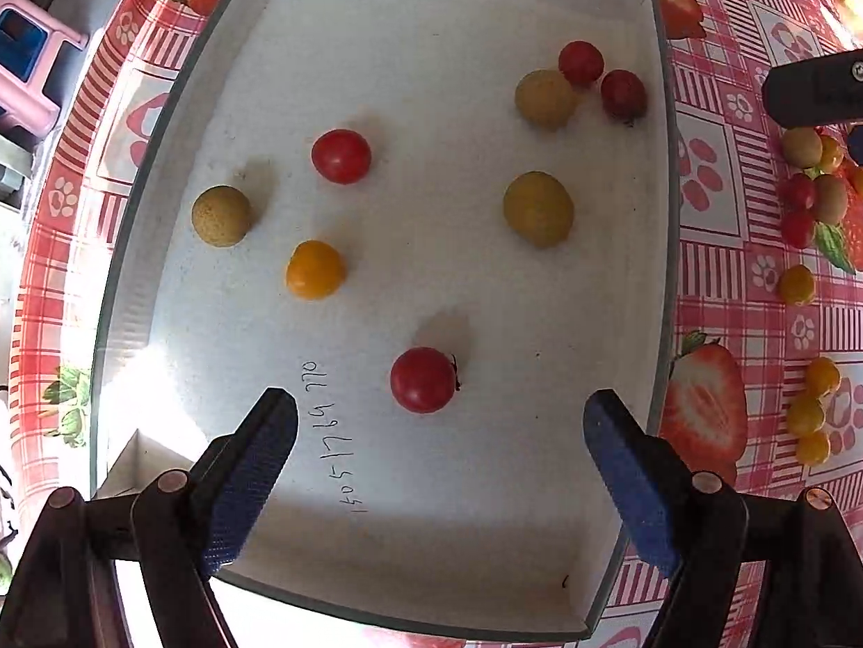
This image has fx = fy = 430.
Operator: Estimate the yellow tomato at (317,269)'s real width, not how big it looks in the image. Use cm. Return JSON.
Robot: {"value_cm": 2.0}
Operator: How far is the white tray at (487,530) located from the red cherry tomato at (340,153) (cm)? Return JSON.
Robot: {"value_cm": 15.4}
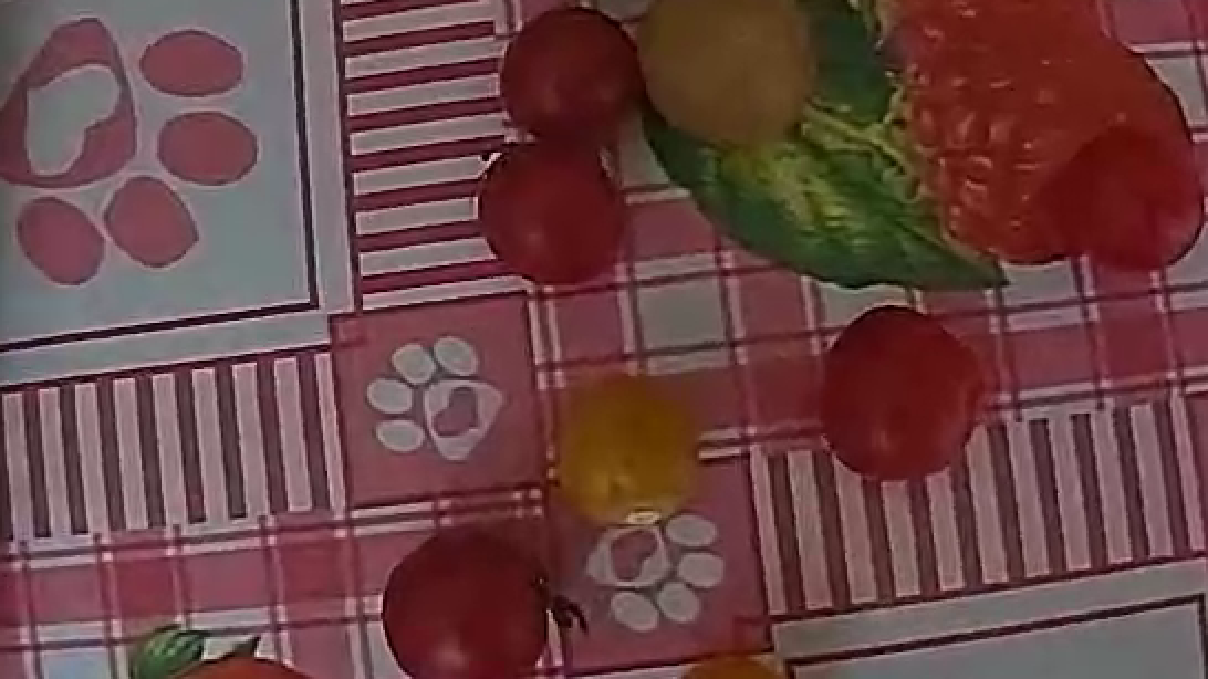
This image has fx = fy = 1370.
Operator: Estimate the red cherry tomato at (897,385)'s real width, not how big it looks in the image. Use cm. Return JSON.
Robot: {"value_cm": 2.2}
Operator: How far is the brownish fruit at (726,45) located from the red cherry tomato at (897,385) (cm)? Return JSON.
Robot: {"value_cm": 5.0}
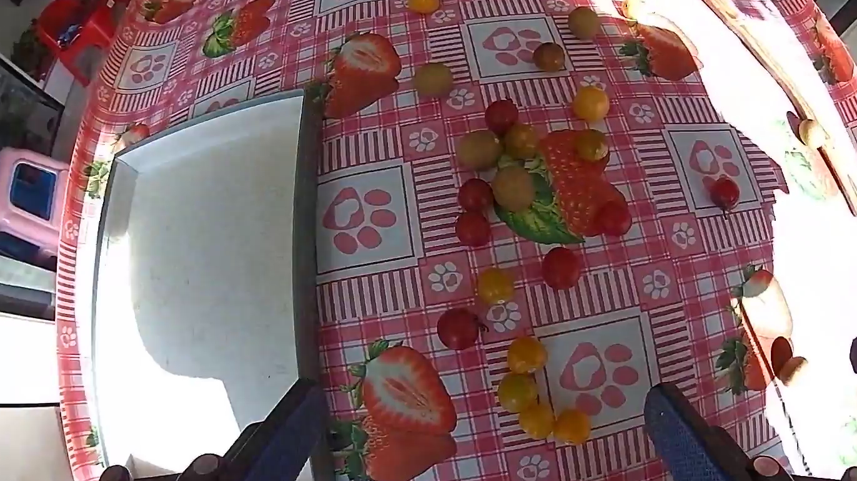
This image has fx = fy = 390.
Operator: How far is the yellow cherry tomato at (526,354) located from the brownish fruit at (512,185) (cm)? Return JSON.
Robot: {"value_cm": 9.4}
